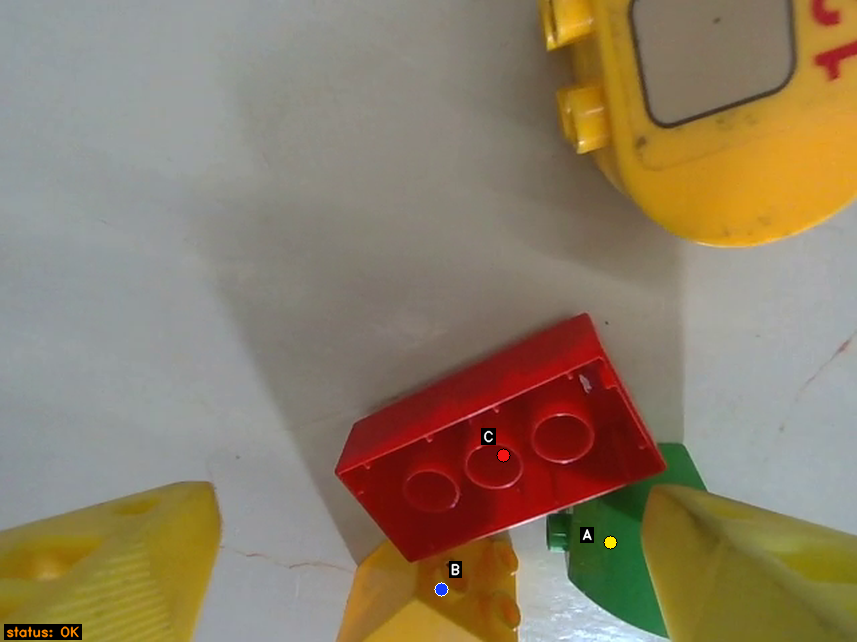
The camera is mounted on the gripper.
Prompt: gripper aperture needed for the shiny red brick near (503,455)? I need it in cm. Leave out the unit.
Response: 4

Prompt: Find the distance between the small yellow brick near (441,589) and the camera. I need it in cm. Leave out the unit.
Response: 12

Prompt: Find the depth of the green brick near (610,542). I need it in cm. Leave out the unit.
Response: 12

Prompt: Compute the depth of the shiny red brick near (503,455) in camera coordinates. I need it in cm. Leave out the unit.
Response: 11

